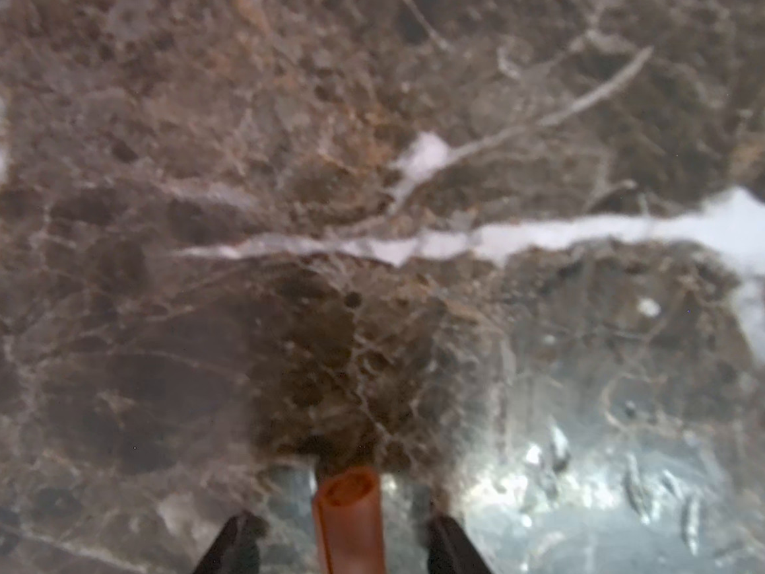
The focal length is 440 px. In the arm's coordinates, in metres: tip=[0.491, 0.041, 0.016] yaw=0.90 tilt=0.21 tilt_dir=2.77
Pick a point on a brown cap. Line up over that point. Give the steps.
Brown cap: at (353, 572)
Spot straight below the gripper: (335, 545)
Gap right in the image ≈ 0.004 m
Gap up in the image ≈ -0.002 m
Image right, in the arm's axes = (cos(yaw), sin(yaw)) = (cos(0.90), sin(0.90)) = (0.622, 0.783)
Image up, in the arm's axes = (-sin(yaw), cos(yaw)) = (-0.783, 0.622)
Move = gap right × image right + gap up × image up = 0.004 × (0.622, 0.783) + (-0.002) × (-0.783, 0.622) = (0.004, 0.002) m
Goal = tip + move = (0.491, 0.041) + (0.004, 0.002) = (0.495, 0.043) m
Length of the move = √(0.004² + 0.002²) = 0.004 m
Lined up before moving (within 0.02 m)? 0.004 < 0.02, so yes
